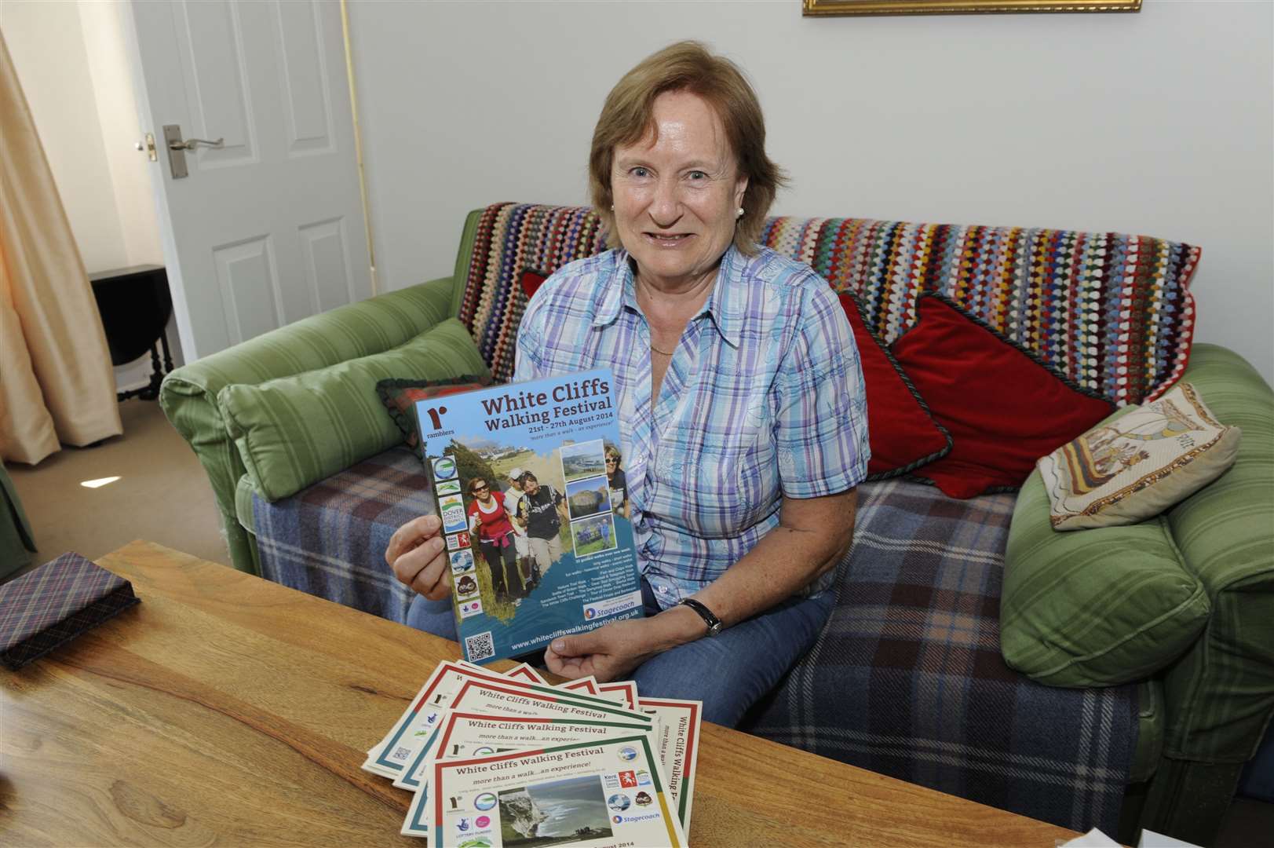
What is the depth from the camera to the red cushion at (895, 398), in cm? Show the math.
Edge pixels: (847, 294), (878, 479)
Physical span parallel to the image plane: about 39.5 cm
Span in the image = sqrt((878 - 847)^2 + (479 - 294)^2) = 188 px
Focal length: about 870 px
Depth = focal length * physical span / span in the image = 870 * 39.5 / 188 = 182.8 cm
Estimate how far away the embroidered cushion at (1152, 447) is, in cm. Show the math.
Edge pixels: (1052, 527), (1237, 428)
Physical span parallel to the image plane: about 33.3 cm
Span in the image = sqrt((1237 - 1052)^2 + (527 - 428)^2) = 210 px
Depth = focal length * physical span / span in the image = 870 * 33.3 / 210 = 138.0 cm
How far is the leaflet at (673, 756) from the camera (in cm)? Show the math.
Edge pixels: (684, 700), (684, 834)
Physical span parallel to the image plane: about 14.6 cm
Span in the image = 834 - 700 = 134 px
Depth = focal length * physical span / span in the image = 870 * 14.6 / 134 = 94.8 cm
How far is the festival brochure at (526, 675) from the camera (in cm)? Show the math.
Edge pixels: (503, 674), (547, 682)
Physical span parallel to the image plane: about 5.5 cm
Span in the image = sqrt((547 - 503)^2 + (682 - 674)^2) = 45 px
Depth = focal length * physical span / span in the image = 870 * 5.5 / 45 = 106.3 cm
